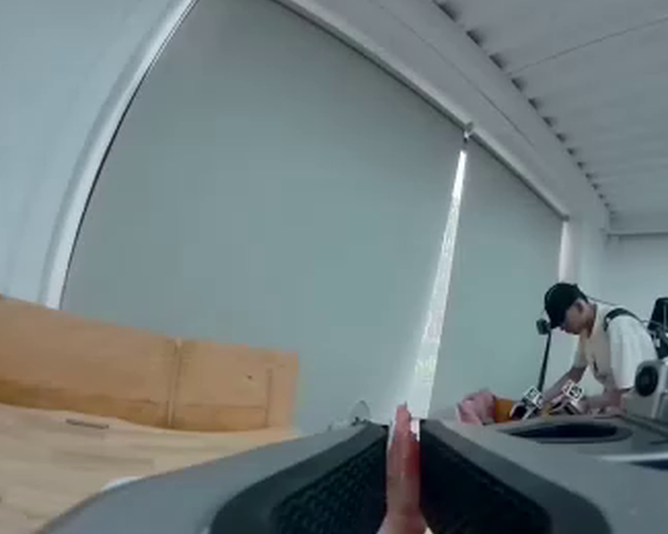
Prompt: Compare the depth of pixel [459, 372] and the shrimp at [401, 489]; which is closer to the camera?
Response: Of pixel [459, 372] and the shrimp at [401, 489], the shallower in depth is the shrimp at [401, 489].

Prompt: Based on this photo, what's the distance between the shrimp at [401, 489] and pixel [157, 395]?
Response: The actual distance between the shrimp at [401, 489] and pixel [157, 395] is close to 3.4 feet.

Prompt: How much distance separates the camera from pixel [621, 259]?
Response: The distance from the camera to pixel [621, 259] comes out to 9.0 feet.

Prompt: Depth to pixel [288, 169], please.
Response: The range from the camera to pixel [288, 169] is 4.6 feet.

